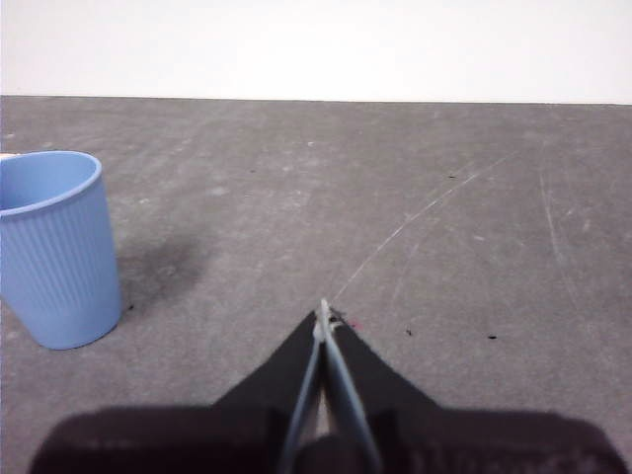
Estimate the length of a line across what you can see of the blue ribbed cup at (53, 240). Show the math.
Physical size ≈ 12.5 cm
Endpoints: (44, 152), (66, 348)
Apparent size = sqrt((66 - 44)^2 + (348 - 152)^2) = 197 px
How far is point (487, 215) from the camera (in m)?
0.409
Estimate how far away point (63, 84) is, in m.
0.772
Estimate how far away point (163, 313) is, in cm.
31.0
